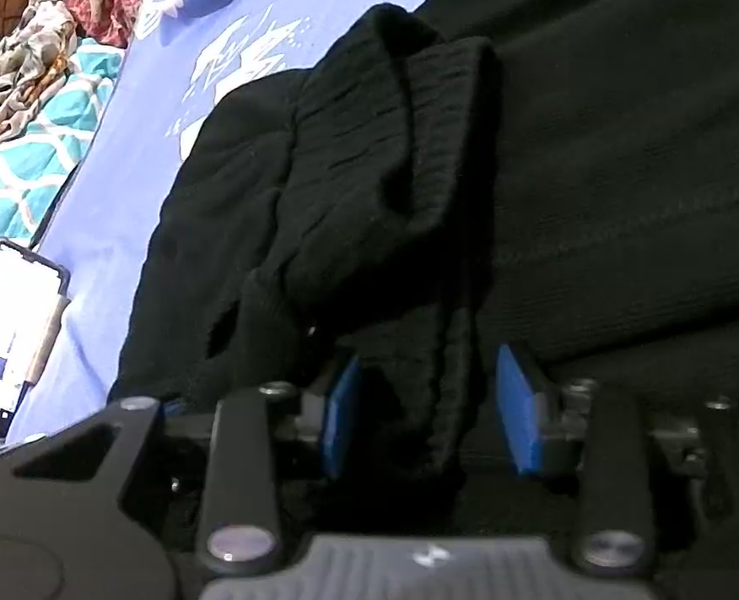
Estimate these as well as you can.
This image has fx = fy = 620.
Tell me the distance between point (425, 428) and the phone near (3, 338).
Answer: 47.4 cm
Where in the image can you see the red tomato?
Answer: not in view
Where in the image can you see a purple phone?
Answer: can't see any purple phone
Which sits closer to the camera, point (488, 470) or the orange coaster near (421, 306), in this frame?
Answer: orange coaster not found
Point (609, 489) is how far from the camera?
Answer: 6.8 cm
